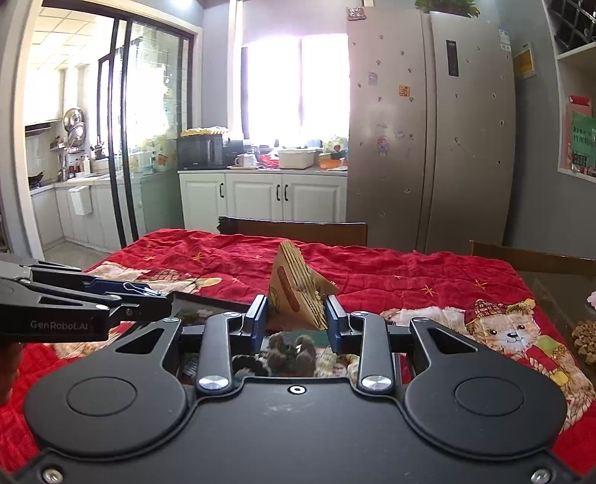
How long would a straight line from the surface at (375, 130) to the surface at (432, 163) be (meters)?
0.33 meters
Which is the more distant of the surface at (146, 239) and the surface at (113, 110)?
the surface at (113, 110)
depth from camera for the surface at (139, 190)
Answer in meters.
1.93 meters
Say how far the surface at (113, 110) is from the surface at (139, 190). Answer in meters.
0.69 meters
Tell me the distance from the viewpoint to the surface at (432, 163). Answer in meters.
1.24 meters
Is the surface at (246, 156) or the surface at (380, 183) the nearer one?
the surface at (380, 183)
Could you estimate how far the surface at (375, 130) is from the camera (meters)?
1.27 meters
Could you tell me how far apart the surface at (246, 156) and the surface at (380, 183) really are (meters)?
1.09 meters
